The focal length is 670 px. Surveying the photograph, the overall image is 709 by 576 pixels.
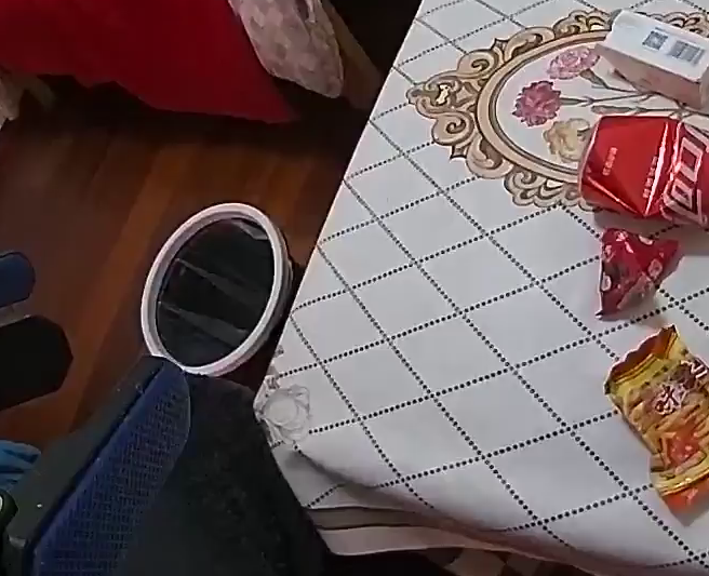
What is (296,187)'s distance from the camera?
4.168 feet

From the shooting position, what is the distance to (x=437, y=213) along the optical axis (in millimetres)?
551

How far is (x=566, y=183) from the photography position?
50.1cm

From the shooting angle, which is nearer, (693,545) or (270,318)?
(693,545)

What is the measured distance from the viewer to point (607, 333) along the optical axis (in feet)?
1.44

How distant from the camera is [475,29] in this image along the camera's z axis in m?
0.62

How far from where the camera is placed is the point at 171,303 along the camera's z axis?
967mm

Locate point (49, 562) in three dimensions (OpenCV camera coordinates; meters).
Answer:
(-0.045, 0.040, 0.083)

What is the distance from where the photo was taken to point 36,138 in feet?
6.37

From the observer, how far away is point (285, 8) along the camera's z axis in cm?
93.6

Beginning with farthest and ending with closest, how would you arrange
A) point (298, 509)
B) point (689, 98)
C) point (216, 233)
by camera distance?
point (216, 233) > point (298, 509) > point (689, 98)

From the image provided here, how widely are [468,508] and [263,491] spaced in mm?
173

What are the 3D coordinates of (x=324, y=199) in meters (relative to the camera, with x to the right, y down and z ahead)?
(-0.055, -0.161, 1.224)

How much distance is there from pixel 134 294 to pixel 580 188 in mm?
1130

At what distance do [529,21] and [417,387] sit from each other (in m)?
0.36

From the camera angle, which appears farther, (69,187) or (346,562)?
(69,187)

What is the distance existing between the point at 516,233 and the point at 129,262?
1.12m

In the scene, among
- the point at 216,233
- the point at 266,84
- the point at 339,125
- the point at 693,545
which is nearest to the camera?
the point at 693,545

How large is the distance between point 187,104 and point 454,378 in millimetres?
1074

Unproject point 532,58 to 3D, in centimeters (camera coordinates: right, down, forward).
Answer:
(16.0, -20.7, 56.7)

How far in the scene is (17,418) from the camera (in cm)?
143.1

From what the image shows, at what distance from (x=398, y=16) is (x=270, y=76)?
1.236 ft

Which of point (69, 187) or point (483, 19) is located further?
point (69, 187)
